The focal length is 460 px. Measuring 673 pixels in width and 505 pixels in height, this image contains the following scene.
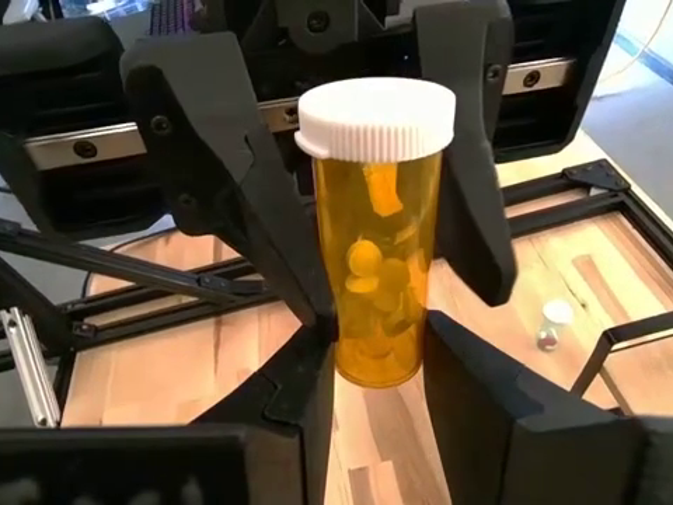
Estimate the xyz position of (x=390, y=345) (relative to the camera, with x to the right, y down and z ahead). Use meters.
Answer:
(0.012, 0.021, 0.101)

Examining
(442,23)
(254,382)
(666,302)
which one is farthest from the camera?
(666,302)

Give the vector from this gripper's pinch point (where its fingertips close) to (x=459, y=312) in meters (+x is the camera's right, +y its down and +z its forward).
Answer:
(0.131, 0.050, 0.412)

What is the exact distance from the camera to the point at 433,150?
0.081m

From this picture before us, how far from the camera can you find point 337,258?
0.094 m

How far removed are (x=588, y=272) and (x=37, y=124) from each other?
551mm

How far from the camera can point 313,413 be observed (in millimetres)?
69

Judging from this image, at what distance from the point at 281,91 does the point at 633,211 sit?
56.7 centimetres

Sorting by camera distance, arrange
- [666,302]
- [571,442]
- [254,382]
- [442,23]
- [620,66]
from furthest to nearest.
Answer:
[620,66] > [666,302] > [442,23] > [254,382] > [571,442]

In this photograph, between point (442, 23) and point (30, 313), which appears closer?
point (442, 23)

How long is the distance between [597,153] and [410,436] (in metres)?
0.477

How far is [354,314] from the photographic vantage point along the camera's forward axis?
9.8 centimetres

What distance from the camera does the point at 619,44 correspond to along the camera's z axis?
89.21 inches

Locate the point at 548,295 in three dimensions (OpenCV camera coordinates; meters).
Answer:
(0.242, 0.049, 0.515)

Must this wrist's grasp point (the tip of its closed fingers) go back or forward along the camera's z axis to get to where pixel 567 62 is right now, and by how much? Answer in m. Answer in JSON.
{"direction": "forward", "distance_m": 0.025}

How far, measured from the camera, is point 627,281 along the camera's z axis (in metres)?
0.508

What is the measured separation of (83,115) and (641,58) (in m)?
2.714

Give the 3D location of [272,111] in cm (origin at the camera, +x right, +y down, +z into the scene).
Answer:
(-1.8, -4.1, 13.0)

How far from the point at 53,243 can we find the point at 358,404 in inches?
13.81

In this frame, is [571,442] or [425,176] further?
[425,176]

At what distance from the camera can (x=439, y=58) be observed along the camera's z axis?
0.111m

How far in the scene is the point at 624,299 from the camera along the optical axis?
0.494 m

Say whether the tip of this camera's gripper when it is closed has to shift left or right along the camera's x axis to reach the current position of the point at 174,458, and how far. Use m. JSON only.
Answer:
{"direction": "left", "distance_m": 0.023}

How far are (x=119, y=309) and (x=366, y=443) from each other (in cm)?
36.9

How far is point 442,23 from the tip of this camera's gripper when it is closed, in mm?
80

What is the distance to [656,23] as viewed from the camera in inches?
91.70

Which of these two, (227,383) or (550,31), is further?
(227,383)
